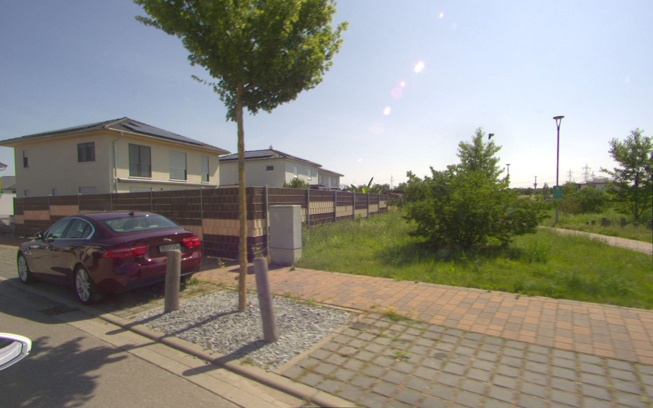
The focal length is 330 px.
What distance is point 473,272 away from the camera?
6345 millimetres

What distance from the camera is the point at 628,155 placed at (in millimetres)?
17685

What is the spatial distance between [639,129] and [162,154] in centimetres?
2951

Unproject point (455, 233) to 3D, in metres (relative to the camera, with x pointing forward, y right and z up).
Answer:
(8.12, 3.14, -0.54)

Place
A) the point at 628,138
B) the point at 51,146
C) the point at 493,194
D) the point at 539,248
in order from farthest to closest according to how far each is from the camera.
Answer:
1. the point at 51,146
2. the point at 628,138
3. the point at 493,194
4. the point at 539,248

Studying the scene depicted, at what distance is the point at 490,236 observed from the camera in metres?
8.38

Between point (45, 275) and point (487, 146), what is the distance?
16436mm

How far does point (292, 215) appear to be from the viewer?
773cm

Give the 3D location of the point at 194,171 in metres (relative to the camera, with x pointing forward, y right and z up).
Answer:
(27.13, -10.74, 3.00)

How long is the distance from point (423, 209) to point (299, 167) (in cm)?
3184

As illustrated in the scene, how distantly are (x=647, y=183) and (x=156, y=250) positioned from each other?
22.8 metres

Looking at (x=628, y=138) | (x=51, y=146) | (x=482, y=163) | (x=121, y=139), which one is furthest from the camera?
(x=51, y=146)

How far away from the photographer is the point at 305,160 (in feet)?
135

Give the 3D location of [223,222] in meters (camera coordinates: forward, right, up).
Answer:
(8.92, -2.76, -0.32)

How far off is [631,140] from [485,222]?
55.1 feet

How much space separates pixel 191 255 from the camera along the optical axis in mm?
5915

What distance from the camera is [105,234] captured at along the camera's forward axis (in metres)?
5.26

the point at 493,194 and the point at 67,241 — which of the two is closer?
the point at 67,241

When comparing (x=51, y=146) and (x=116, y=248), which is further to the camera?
(x=51, y=146)

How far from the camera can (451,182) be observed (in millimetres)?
8810

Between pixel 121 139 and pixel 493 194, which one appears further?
pixel 121 139

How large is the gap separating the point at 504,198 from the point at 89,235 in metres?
8.93

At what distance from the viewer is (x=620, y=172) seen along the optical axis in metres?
17.7
